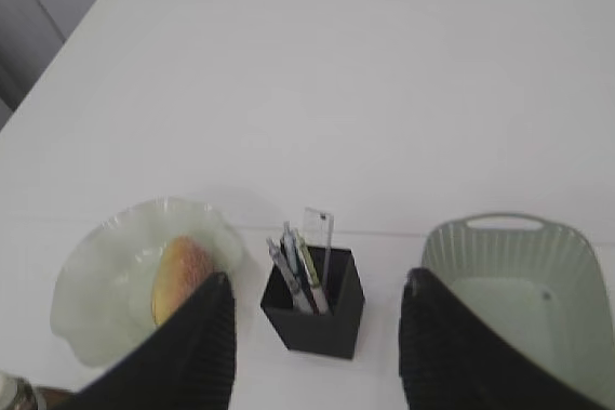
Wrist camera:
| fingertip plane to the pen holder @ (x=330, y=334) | 0.295 m |
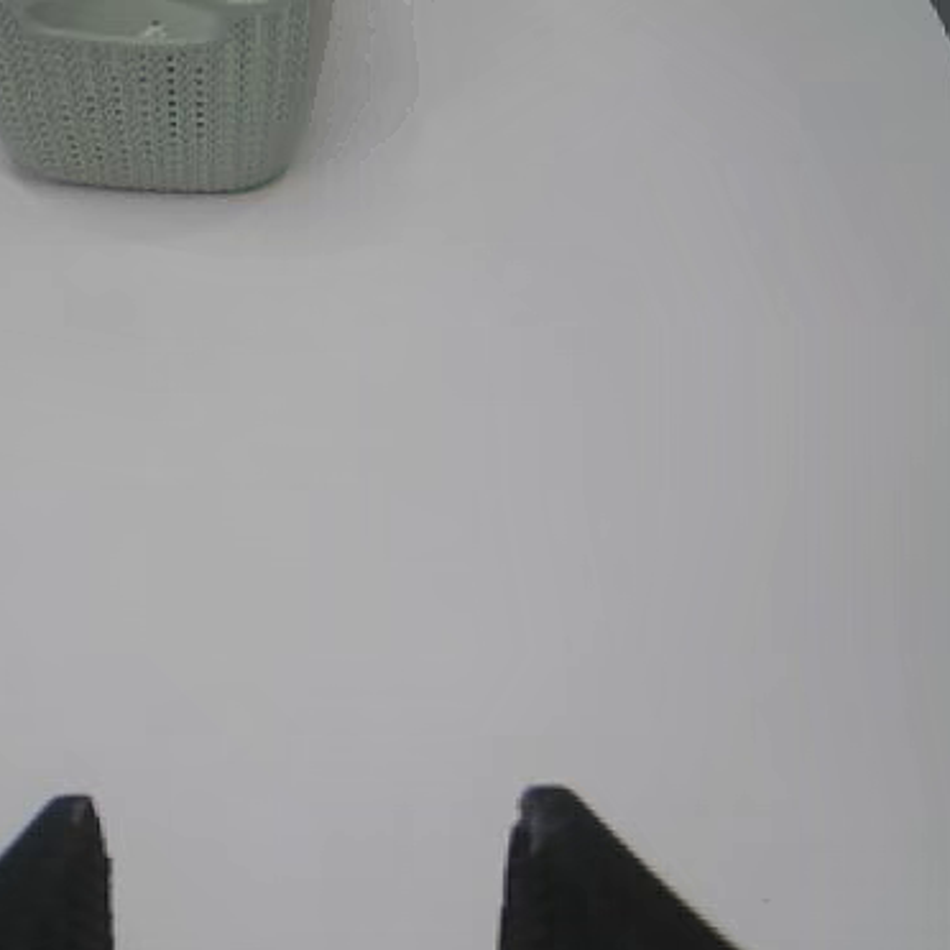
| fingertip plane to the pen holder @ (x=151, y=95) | 0.416 m |
